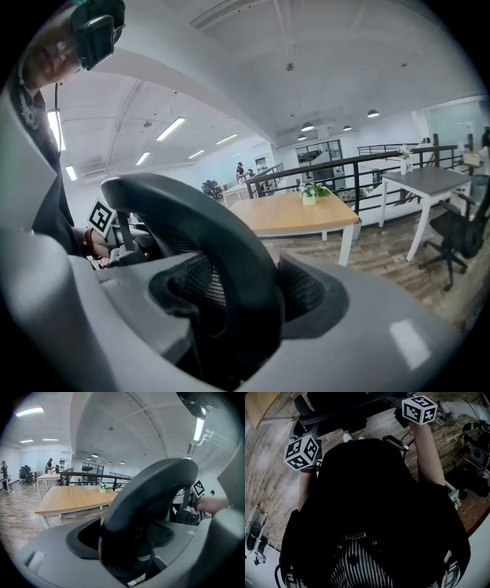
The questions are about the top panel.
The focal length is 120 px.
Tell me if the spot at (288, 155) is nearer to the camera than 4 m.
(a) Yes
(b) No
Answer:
b
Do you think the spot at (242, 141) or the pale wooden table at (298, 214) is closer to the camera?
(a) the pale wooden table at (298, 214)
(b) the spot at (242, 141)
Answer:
a
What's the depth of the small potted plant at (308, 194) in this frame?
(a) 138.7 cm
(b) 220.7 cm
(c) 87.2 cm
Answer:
c
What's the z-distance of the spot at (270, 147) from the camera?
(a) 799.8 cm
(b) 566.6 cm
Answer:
b
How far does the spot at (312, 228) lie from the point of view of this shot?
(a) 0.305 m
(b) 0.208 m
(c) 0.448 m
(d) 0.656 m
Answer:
d
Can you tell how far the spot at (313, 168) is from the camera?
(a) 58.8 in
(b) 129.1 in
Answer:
a
